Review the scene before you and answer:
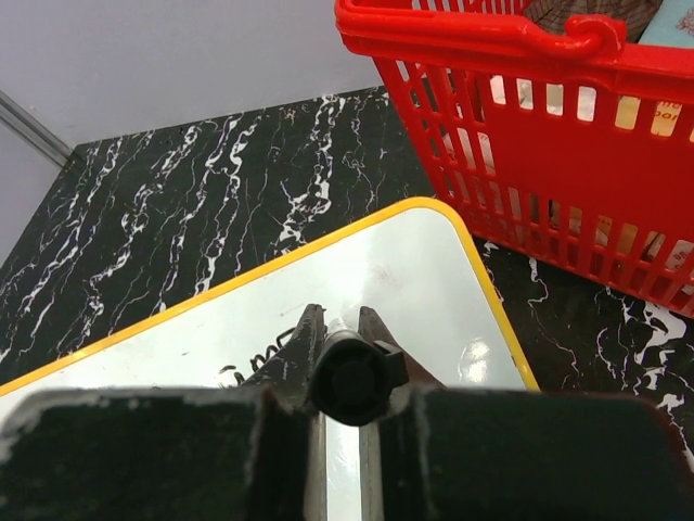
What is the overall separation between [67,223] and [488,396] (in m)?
0.764

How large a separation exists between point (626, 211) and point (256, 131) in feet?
1.644

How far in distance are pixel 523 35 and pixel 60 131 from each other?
2.730 ft

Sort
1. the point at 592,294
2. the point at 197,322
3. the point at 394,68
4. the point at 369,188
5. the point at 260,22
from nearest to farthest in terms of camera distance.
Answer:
1. the point at 197,322
2. the point at 394,68
3. the point at 592,294
4. the point at 369,188
5. the point at 260,22

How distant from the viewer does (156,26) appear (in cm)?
55.3

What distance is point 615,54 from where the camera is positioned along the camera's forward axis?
0.169m

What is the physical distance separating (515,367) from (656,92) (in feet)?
0.454

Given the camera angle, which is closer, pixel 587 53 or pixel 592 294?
pixel 587 53

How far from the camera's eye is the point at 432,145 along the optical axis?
1.050 ft

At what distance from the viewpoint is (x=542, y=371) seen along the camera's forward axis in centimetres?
33.4

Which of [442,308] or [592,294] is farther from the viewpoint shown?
[592,294]

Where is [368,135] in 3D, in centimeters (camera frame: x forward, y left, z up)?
(53.9, -2.1, 16.5)

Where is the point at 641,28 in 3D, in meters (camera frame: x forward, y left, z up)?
(0.329, -0.228, 0.185)

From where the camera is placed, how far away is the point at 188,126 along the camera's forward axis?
26.90 inches

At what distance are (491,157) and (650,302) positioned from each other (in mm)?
170

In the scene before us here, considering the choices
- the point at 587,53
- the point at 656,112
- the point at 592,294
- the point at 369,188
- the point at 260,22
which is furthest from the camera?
the point at 260,22

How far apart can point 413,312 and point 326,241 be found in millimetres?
61

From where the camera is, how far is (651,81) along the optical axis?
169 millimetres

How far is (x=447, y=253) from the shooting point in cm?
22.6

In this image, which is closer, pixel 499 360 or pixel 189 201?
pixel 499 360

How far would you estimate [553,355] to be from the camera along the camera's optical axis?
1.106ft

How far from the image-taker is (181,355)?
24.6 cm

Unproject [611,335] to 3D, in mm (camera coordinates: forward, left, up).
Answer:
(331, -204, -56)
